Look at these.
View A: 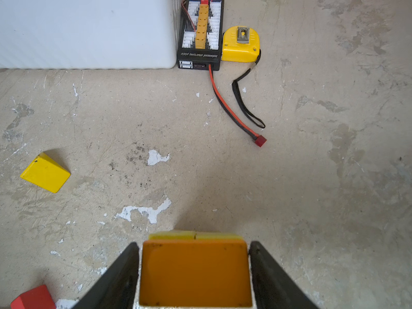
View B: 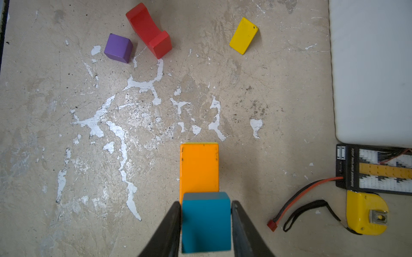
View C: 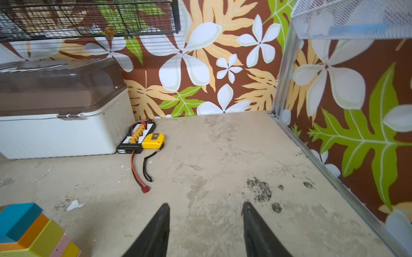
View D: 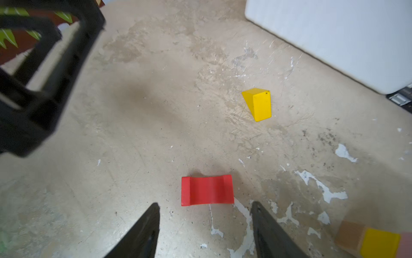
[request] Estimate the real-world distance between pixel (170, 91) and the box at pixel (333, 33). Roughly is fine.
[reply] ~11 inches
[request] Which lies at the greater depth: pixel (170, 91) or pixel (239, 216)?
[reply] pixel (170, 91)
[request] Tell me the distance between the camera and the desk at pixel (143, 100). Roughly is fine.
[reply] ~10 inches
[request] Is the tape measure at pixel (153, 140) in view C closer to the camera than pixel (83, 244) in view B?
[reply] no
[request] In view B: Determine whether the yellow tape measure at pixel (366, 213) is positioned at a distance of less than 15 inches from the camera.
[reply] yes
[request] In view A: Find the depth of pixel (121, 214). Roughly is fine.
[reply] ~8 inches
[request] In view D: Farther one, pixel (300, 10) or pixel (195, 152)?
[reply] pixel (300, 10)
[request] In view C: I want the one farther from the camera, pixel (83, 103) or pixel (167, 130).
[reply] pixel (167, 130)
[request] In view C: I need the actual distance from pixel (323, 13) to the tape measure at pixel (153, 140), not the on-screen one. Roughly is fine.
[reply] ~17 inches
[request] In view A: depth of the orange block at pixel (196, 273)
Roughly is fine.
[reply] ~3 inches
